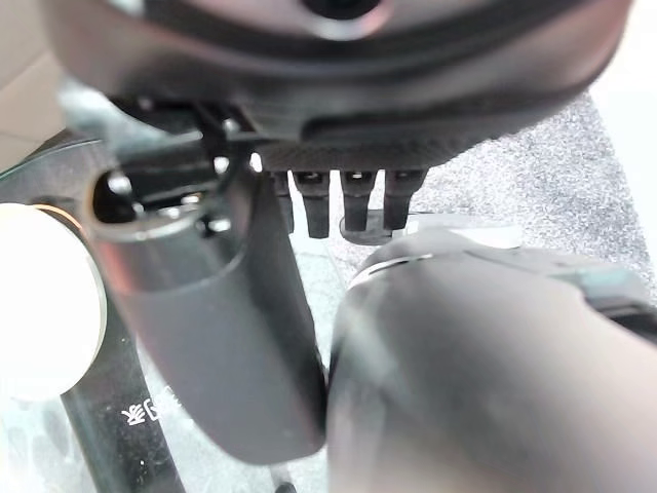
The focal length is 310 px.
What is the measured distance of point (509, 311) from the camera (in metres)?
0.104

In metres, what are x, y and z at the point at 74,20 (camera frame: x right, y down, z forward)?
(-0.032, -0.030, 0.039)

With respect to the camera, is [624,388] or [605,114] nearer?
[624,388]

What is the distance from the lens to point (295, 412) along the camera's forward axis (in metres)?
0.084

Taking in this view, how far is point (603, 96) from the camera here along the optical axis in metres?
0.467

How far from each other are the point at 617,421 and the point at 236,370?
0.090 metres

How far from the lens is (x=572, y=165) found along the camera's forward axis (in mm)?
474

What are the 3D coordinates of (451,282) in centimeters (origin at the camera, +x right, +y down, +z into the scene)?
(5.0, 1.1, 12.3)

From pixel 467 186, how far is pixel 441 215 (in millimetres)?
60

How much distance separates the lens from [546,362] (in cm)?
8.8

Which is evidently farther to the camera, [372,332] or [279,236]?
[372,332]

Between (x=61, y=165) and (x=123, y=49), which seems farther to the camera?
(x=61, y=165)

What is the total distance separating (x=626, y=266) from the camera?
1.532 ft

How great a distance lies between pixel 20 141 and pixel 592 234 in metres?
0.914

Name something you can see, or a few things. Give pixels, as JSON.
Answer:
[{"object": "plate", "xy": [40, 298]}]

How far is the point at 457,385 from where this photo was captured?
8.8 cm

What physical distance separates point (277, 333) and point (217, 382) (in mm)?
18

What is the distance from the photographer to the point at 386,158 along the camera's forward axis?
0.246ft
